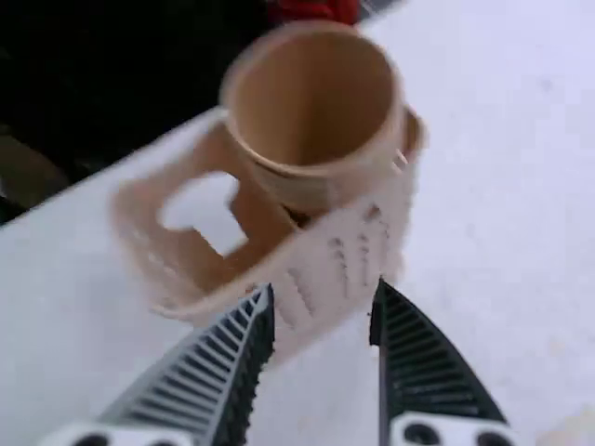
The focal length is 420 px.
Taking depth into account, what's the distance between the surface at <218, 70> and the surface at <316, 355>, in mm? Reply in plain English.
The distance separating the surface at <218, 70> and the surface at <316, 355> is roughly 558 mm.
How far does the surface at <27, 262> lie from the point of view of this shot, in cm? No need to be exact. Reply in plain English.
The distance between the lens and the surface at <27, 262> is 38 cm.
